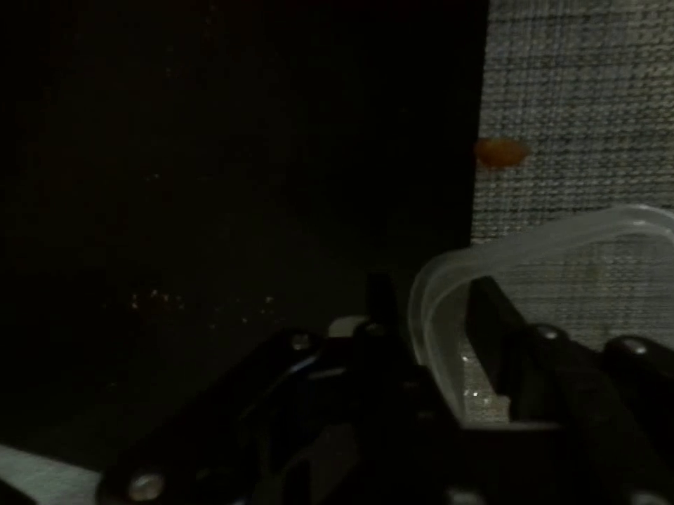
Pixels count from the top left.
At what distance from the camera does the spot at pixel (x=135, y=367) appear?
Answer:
22.3 centimeters.
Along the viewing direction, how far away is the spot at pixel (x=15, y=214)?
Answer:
19.8 centimeters.
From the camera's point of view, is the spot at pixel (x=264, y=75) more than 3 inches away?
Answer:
Yes.
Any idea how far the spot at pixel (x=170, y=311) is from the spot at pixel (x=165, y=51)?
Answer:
10.0 centimeters.
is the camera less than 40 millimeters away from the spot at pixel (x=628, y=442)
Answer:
No.
